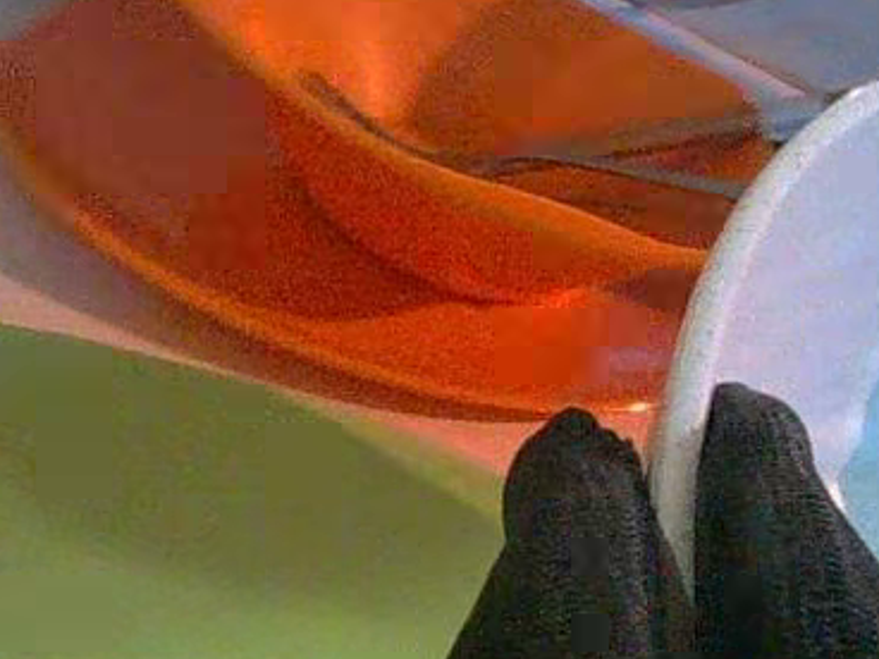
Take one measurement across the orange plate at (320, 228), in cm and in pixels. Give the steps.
Physical size ~ 19.4 cm
Edges: (0, 50), (636, 404)
Apparent size = sqrt((636 - 0)**2 + (404 - 50)**2) = 728 px
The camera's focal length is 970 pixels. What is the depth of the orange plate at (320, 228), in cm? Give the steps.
Distance from the camera = focal length * physical size / apparent size = 970 * 19.4 / 728 = 25.8 cm
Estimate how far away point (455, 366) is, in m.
0.25
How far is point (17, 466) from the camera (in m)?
0.18
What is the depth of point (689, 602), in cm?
7.9
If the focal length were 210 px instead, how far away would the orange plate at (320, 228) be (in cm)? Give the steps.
Distance from the camera = focal length * physical size / apparent size = 210 * 19.4 / 728 = 5.6 cm
